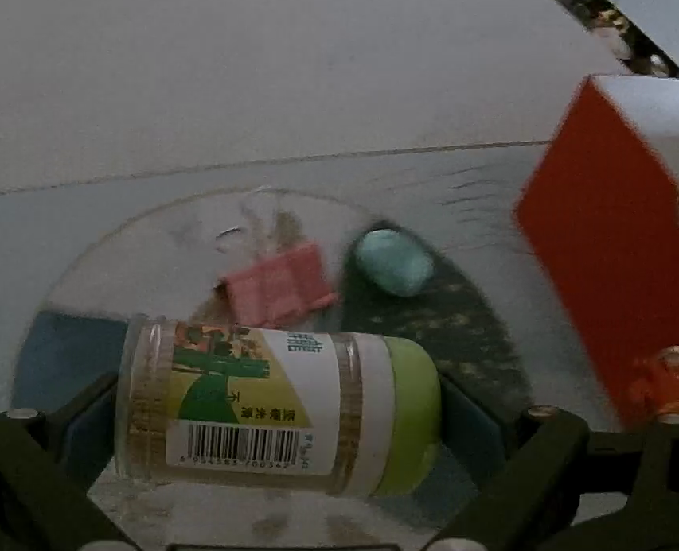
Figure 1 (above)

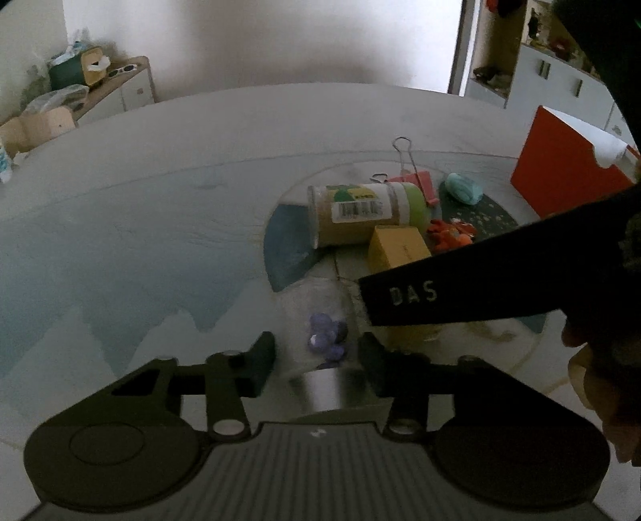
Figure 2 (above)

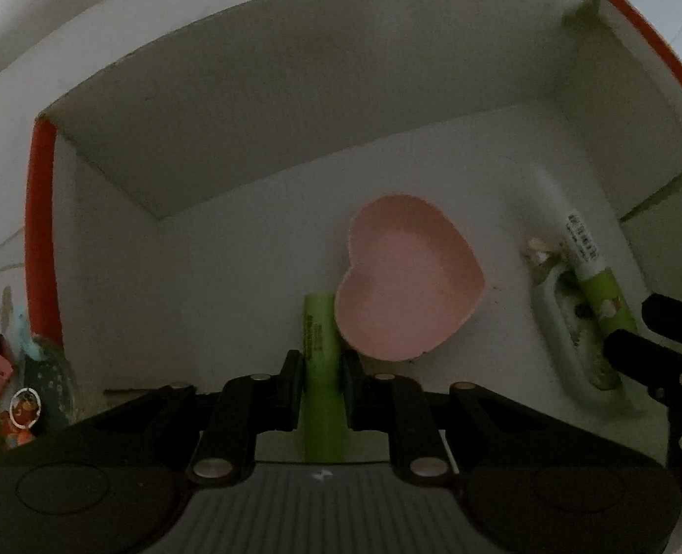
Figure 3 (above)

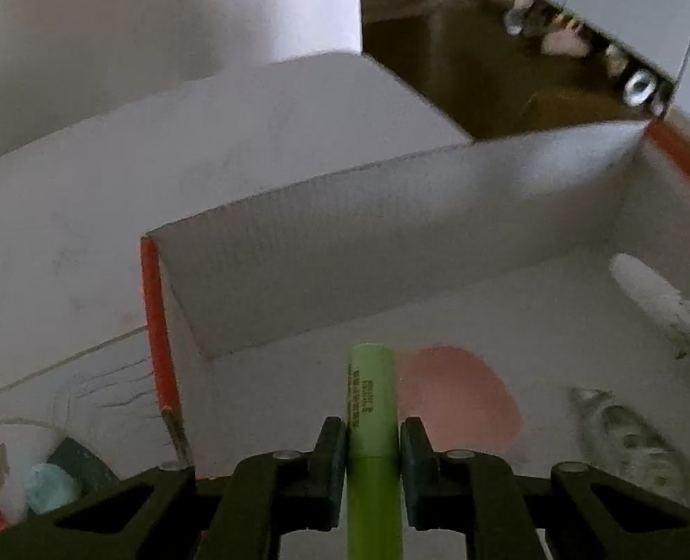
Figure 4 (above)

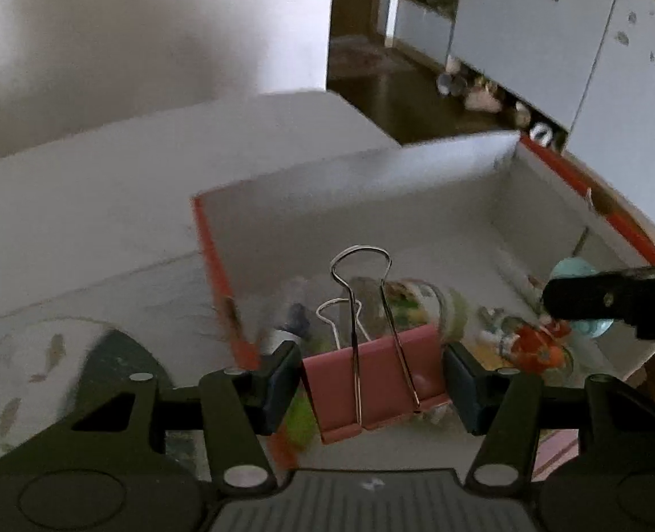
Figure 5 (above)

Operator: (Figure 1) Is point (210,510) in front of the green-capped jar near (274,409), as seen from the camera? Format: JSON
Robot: {"value": false}
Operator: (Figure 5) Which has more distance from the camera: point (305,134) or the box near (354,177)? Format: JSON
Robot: {"value": "point (305,134)"}
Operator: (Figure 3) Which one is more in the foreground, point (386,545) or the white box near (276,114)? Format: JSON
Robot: {"value": "point (386,545)"}
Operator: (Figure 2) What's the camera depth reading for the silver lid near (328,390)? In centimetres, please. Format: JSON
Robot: {"value_cm": 11.4}
